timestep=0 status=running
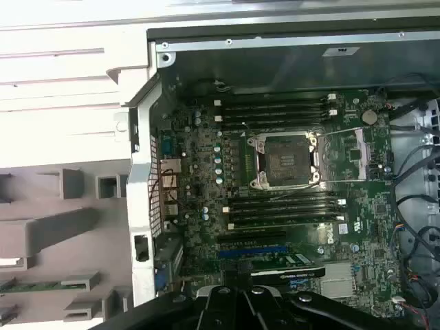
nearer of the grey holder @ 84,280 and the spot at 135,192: the spot at 135,192
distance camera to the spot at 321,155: 35.4 centimeters
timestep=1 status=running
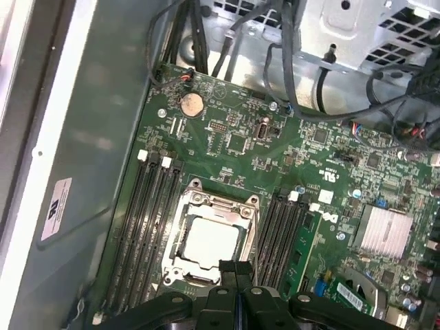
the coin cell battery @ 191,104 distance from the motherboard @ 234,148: 5.6 centimeters
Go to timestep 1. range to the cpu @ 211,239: 24.8 centimeters
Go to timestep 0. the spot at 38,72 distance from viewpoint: 37.7 centimeters
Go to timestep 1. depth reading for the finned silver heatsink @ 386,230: 25.6 centimeters
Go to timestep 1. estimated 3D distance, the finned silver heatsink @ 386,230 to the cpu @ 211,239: 16.6 centimeters
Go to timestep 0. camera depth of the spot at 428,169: 37.7 centimeters
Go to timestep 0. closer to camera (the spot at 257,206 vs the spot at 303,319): the spot at 303,319
